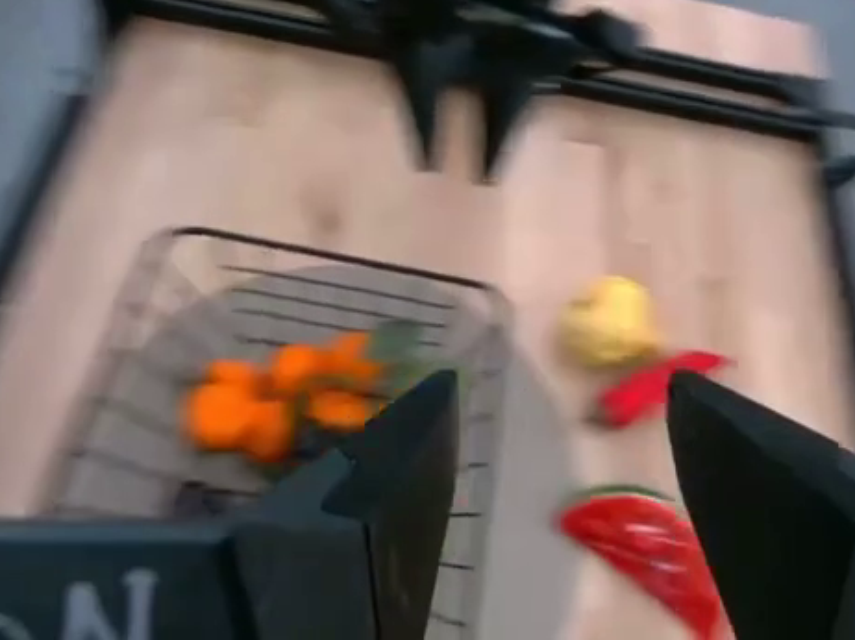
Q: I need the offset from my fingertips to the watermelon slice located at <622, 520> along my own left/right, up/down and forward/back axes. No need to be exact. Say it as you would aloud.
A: Nine centimetres to the right, then twenty-six centimetres down, then twenty-seven centimetres forward.
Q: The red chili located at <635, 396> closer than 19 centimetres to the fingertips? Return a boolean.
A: False
